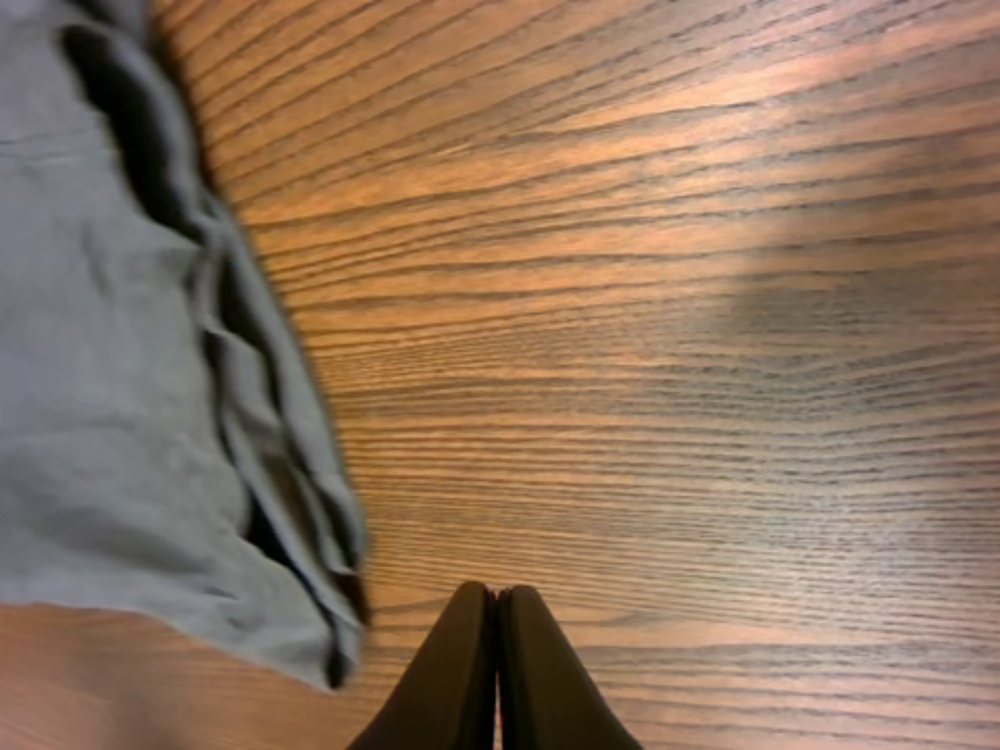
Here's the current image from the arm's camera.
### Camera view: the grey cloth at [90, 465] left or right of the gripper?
left

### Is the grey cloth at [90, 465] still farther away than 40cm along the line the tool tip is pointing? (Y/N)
N

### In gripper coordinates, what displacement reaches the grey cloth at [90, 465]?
left: 21.4cm, then down: 12.0cm, then forward: 22.8cm

